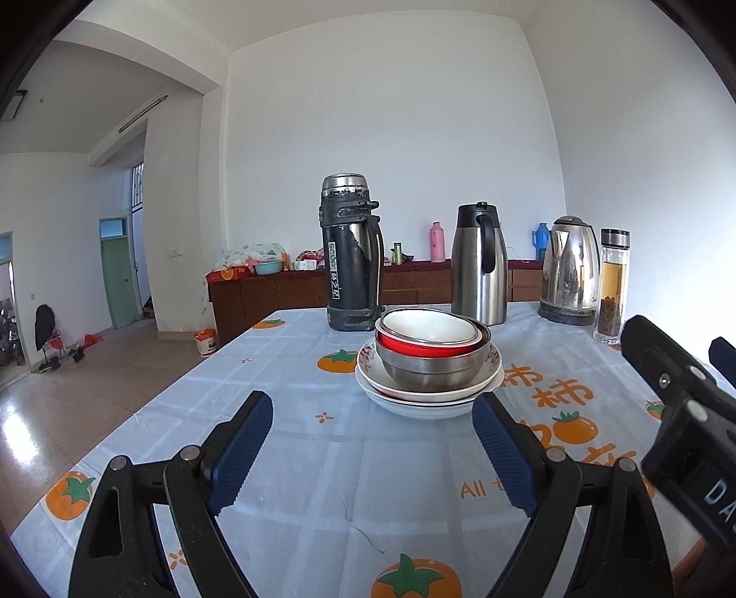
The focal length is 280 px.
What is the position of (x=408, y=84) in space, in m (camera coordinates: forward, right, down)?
(2.083, 0.367, -2.294)

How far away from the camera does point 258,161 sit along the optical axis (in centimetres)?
248.5

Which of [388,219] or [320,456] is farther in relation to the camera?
[388,219]

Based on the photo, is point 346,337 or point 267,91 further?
point 267,91

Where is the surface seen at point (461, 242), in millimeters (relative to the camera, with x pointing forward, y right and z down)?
(559, 190, -157)

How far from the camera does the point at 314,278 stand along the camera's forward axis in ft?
7.533

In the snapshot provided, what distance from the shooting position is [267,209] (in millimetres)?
2615

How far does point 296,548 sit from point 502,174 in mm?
2869

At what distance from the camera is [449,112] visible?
2.118 meters

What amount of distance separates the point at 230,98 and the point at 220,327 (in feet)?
8.911

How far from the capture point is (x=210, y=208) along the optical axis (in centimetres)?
262.8

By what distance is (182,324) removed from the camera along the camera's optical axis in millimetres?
3093

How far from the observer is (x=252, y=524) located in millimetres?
154

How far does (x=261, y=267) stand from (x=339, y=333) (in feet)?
7.028

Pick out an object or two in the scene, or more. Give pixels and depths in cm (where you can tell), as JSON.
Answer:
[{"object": "white bowl", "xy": [430, 328], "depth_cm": 32.7}, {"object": "steel bowl", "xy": [430, 370], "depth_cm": 25.8}, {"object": "black flask", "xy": [352, 253], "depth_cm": 55.1}, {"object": "glass tea bottle", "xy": [612, 287]}, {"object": "steel jug", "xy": [479, 267], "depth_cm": 53.6}, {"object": "electric kettle", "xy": [571, 271], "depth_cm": 51.8}]

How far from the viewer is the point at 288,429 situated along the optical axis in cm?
27.6

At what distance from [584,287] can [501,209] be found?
85.21 inches

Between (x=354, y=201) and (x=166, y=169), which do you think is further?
(x=166, y=169)
